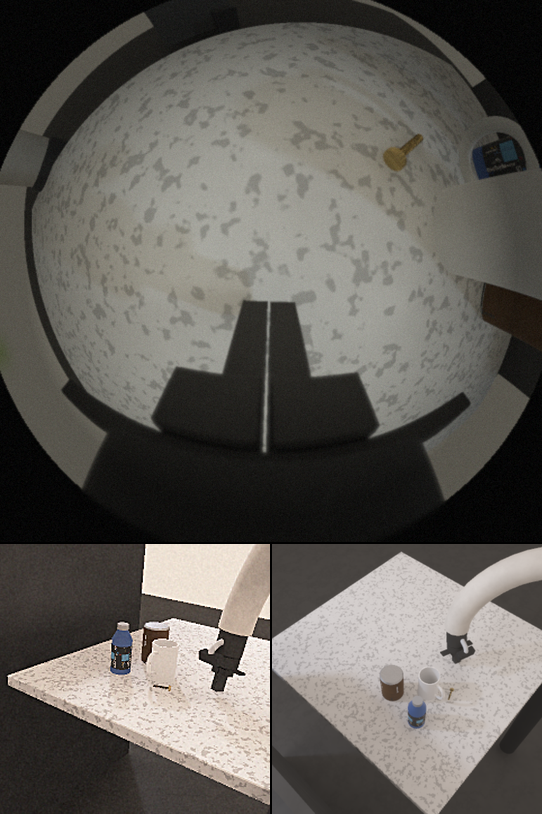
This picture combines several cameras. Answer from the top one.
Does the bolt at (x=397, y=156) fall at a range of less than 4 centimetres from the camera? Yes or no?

No.

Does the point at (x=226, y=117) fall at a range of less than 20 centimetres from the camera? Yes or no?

Yes.

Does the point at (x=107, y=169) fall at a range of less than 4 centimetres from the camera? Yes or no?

No.

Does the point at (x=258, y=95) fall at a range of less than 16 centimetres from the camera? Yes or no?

Yes.

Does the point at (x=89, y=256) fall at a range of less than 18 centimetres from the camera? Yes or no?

Yes.

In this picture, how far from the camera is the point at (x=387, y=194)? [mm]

83

